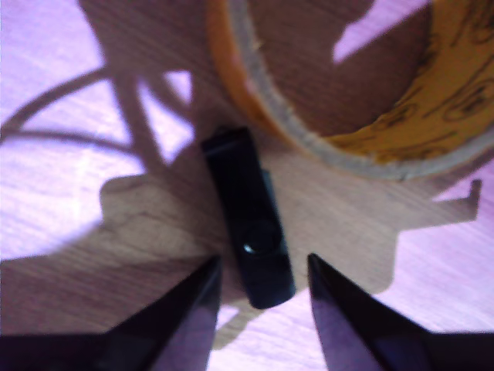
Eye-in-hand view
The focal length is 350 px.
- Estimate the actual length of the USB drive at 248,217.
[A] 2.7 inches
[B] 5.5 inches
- [A]
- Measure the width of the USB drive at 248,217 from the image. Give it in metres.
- 0.018 metres
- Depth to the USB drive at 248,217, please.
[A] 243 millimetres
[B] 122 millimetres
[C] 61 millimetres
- [B]
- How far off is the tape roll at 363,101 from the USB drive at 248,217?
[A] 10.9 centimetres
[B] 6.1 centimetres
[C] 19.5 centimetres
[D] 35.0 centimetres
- [B]
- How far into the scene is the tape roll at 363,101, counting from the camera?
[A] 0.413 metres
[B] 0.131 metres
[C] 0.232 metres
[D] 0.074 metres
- [B]
